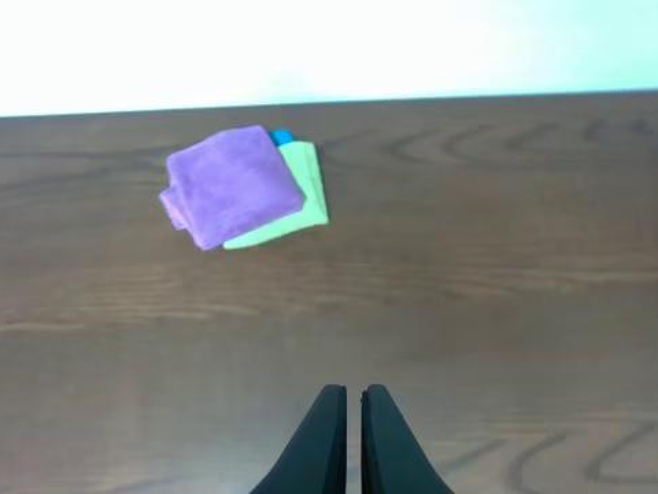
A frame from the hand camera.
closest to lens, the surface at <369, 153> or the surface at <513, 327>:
surface at <513, 327>
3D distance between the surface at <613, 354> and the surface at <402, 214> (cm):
33
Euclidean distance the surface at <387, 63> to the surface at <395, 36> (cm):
5
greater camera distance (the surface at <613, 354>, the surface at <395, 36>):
surface at <395, 36>
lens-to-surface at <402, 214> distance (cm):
65
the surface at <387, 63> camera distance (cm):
70
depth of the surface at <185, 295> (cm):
60
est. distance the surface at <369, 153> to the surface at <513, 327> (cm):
33
